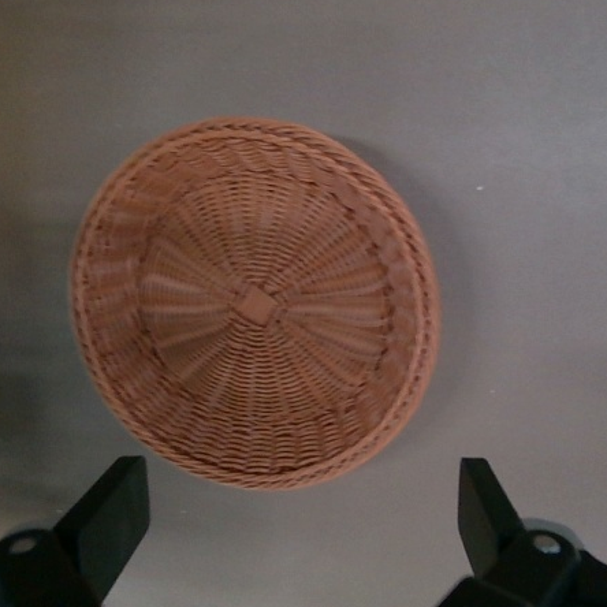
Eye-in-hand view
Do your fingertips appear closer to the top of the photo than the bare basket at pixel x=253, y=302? No.
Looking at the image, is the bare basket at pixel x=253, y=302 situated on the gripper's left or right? Should be left.
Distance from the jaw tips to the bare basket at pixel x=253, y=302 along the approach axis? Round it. 28 cm more.
